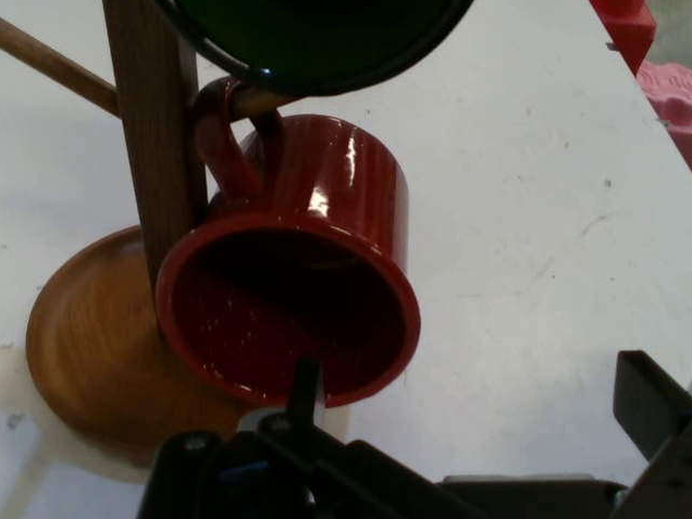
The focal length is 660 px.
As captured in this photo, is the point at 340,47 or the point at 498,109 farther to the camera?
the point at 498,109

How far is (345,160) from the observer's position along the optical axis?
259 mm

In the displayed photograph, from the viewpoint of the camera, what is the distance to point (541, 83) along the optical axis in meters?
0.564

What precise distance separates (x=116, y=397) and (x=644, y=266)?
31.3cm

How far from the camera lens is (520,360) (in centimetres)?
34.8

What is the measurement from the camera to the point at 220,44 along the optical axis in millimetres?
179

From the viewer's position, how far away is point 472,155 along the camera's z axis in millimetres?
481

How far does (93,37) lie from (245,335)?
1.235ft

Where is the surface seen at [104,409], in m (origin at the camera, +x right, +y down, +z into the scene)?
(-0.107, 0.067, 0.295)

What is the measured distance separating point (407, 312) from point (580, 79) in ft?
1.380

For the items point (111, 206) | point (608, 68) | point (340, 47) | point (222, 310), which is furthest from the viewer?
point (608, 68)

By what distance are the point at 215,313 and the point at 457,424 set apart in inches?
4.98

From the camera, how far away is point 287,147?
0.858 feet

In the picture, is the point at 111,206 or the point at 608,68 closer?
the point at 111,206

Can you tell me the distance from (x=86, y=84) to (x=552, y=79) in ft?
1.434

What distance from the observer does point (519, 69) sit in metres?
0.579

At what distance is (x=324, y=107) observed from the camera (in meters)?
0.512

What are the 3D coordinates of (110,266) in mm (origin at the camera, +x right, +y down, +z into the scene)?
(-126, 3, 354)

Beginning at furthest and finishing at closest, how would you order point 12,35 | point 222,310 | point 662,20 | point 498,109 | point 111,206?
point 662,20 → point 498,109 → point 111,206 → point 222,310 → point 12,35

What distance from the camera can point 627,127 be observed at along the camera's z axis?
1.721 feet

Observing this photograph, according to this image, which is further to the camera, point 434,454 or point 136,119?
point 434,454

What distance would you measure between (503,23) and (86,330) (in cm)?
49.7

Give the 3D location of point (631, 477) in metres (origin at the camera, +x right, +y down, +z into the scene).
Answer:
(0.131, 0.100, 0.306)
